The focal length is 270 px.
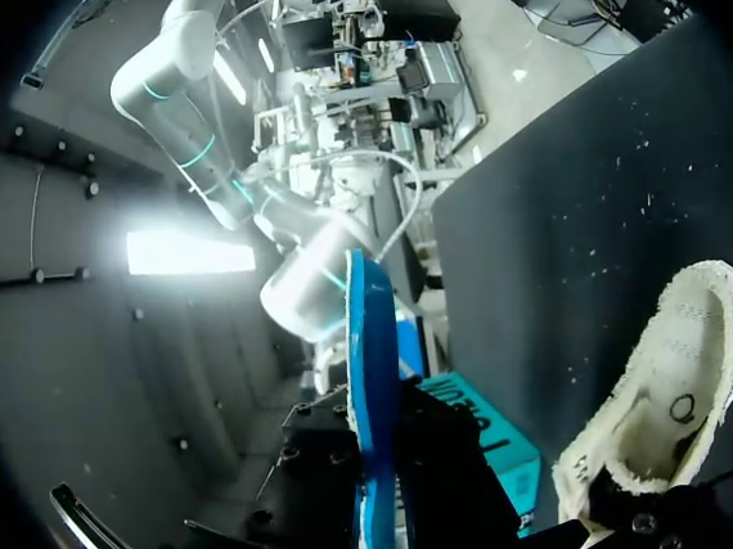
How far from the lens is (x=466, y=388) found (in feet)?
1.747

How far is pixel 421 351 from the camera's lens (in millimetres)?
1392

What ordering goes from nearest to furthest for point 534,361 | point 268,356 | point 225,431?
point 534,361, point 225,431, point 268,356

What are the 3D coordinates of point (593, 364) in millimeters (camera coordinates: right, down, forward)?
(208, 81, 175)

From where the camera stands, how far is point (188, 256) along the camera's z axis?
86.54 inches

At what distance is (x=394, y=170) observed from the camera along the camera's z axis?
47.65 inches

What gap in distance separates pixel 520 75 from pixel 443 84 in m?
0.592

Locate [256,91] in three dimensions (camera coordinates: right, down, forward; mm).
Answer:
(-2215, -3628, 4180)

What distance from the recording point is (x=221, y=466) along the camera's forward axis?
2.681m

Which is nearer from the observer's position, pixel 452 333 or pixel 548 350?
pixel 548 350

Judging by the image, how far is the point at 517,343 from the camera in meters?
0.325

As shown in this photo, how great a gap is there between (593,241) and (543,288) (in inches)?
3.87

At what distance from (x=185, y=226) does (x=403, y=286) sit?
291.9cm

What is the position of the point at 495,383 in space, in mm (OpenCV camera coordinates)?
(224, 189, 408)

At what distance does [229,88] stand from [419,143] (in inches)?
121.86

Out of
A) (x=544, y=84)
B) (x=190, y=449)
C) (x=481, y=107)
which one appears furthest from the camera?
(x=190, y=449)

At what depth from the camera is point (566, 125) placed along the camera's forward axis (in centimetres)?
16.1

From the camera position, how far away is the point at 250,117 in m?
4.204

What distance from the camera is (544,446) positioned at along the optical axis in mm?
247

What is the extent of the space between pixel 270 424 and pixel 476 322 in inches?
183.23

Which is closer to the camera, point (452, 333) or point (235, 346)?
point (452, 333)

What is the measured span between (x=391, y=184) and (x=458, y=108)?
984mm

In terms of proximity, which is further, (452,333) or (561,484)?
(452,333)
